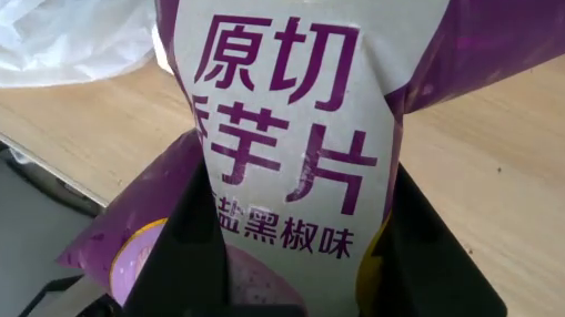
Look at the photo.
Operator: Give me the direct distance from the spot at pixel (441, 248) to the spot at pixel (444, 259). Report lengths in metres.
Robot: The spot at pixel (441, 248) and the spot at pixel (444, 259) are 0.003 metres apart.
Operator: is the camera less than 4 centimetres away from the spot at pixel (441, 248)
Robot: No
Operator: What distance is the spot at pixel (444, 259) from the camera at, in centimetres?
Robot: The range from the camera to the spot at pixel (444, 259) is 7.6 centimetres.
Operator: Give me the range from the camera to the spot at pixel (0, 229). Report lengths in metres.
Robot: The depth of the spot at pixel (0, 229) is 1.131 metres.
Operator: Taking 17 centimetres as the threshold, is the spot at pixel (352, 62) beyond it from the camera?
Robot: No
